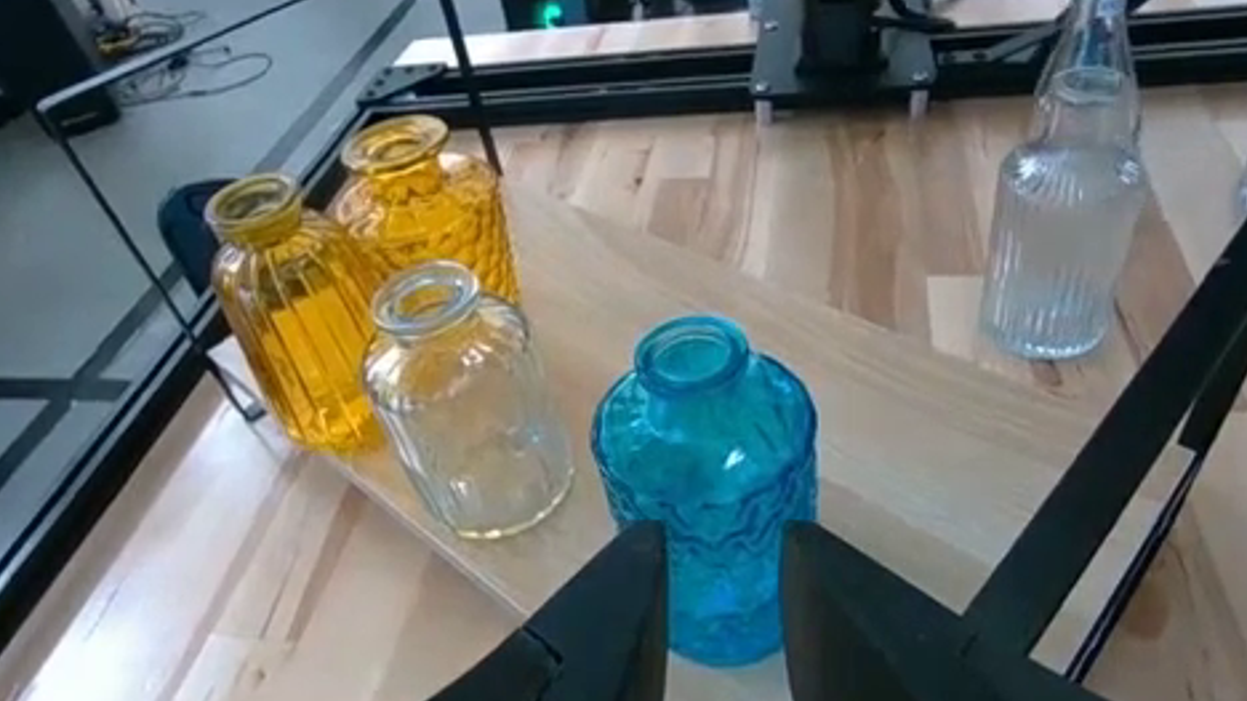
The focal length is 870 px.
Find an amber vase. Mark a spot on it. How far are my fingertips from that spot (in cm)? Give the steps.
Where the fingertips would meet: at (735, 561), depth ~ 11.0 cm
Amber vase: at (291, 273), depth ~ 32.6 cm
Forward = object depth - fingertip depth = 32.6 - 11.0 = 21.6 cm
Right of the fingertips ~ -14.8 cm
Down from the fingertips ~ -7.1 cm
Straight-line distance = sqrt(forward**2 + right**2 + down**2) = sqrt(21.6**2 + (-14.8)**2 + (-7.1)**2) = 27.1 cm
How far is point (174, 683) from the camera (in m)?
0.355
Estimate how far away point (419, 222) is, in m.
0.349
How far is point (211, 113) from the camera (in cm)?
299.0
